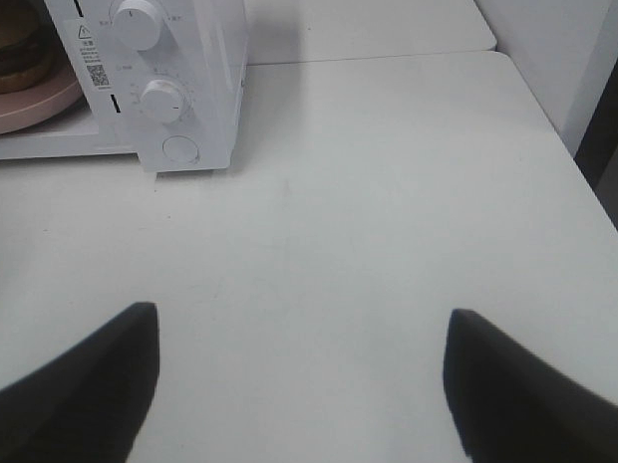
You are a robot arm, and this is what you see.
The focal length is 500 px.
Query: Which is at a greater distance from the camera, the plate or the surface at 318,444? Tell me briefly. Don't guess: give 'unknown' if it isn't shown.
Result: The plate is the more distant one.
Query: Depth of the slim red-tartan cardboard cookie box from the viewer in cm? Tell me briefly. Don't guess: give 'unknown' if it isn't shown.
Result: unknown
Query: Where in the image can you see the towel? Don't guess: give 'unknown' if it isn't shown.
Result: unknown
